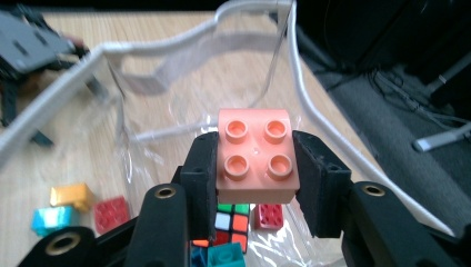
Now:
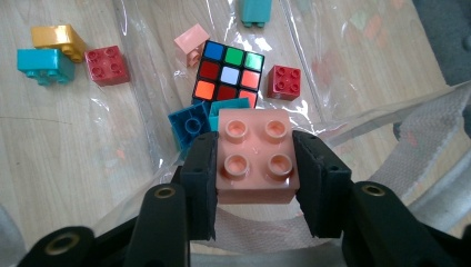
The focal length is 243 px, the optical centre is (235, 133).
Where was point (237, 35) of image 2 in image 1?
hidden
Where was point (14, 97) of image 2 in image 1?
[15, 255]
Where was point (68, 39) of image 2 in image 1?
[81, 195]
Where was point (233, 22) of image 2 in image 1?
hidden
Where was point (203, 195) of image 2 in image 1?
on the gripper
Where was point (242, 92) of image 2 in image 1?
[234, 236]
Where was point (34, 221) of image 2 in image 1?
out of view
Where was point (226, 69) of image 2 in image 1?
[219, 215]
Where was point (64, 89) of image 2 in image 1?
hidden
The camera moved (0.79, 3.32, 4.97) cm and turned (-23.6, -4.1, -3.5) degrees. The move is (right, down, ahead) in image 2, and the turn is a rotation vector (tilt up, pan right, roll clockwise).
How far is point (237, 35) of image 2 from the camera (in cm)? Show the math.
Same point in image 1: hidden, so can't triangulate
Depth ≈ 28.2 cm
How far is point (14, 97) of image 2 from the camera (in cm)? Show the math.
Same point in image 1: (15, 255)
Lens distortion: small
Without the rotation = (15, 255) rotated by (23.6, 4.1, 3.5) degrees = (60, 132)
Shift in x = 60 - 14 = 46 px
Pixels from centre = 60 - 235 = -175 px
Depth = (focal length · move right - pixels from centre · move ahead) / shift = (243 · 0.79 - (-175) · 4.97) / 46 = (191.97 - (-869.75)) / 46 = 1061.72 / 46 = 23.1 cm
